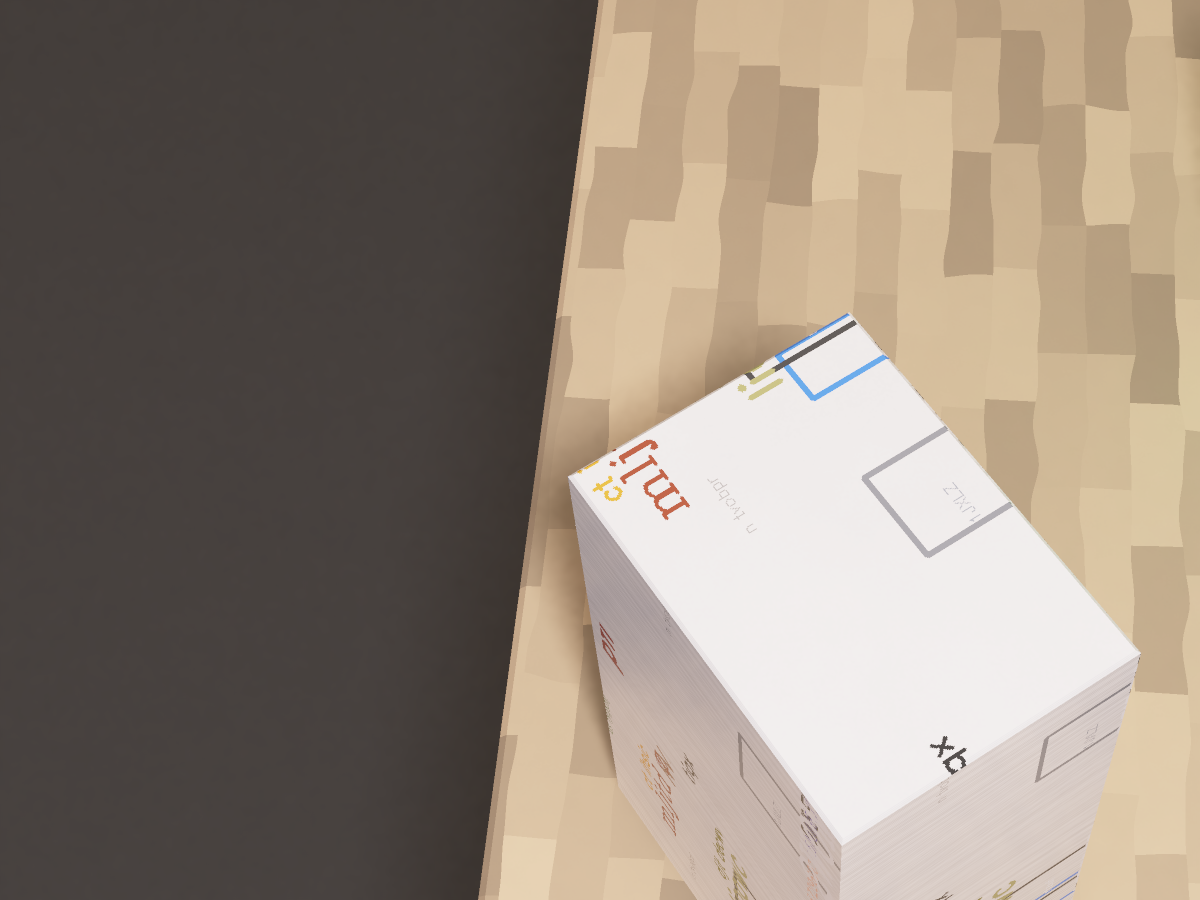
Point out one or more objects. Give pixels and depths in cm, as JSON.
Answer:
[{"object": "box", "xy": [843, 646], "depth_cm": 46.0}]

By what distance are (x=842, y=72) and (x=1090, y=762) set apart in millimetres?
303

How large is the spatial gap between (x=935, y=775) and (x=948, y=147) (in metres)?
0.314

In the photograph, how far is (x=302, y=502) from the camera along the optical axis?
4.793ft

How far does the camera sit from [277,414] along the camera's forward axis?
58.83 inches

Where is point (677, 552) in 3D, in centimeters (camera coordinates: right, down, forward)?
(1.5, 2.0, 47.3)

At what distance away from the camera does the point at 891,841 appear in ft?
1.496

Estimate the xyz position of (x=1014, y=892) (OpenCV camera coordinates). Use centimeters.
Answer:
(9.2, 9.8, 53.5)

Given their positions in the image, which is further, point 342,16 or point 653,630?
point 342,16

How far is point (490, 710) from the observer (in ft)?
4.535

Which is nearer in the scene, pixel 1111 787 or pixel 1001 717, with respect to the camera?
pixel 1001 717

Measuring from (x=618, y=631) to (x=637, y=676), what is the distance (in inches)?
0.52

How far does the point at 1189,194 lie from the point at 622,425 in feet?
0.591

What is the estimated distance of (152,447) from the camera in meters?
1.488

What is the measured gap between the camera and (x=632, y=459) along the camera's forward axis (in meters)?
0.484

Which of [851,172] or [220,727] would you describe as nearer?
[851,172]

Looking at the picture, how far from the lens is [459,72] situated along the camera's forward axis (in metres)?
1.622

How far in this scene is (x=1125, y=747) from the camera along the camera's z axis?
0.618m
